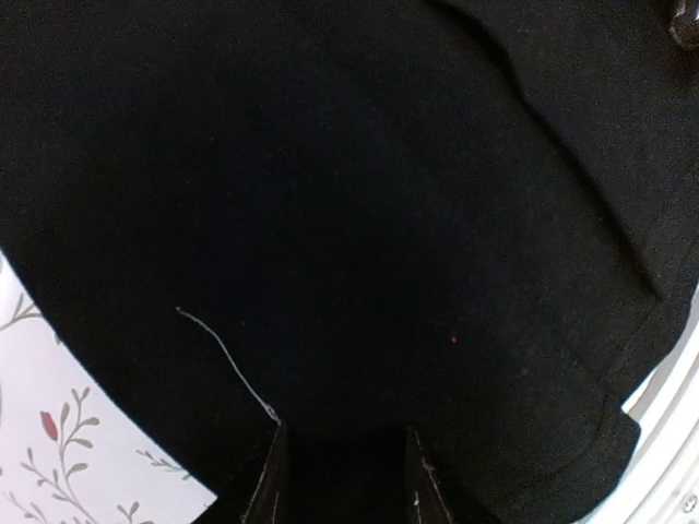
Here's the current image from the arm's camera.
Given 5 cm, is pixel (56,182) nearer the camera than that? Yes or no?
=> No
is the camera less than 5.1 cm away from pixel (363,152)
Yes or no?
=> No
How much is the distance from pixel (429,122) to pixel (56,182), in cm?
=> 11.4 cm
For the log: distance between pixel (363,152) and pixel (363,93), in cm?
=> 1.6 cm
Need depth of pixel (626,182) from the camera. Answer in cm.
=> 9.7 cm
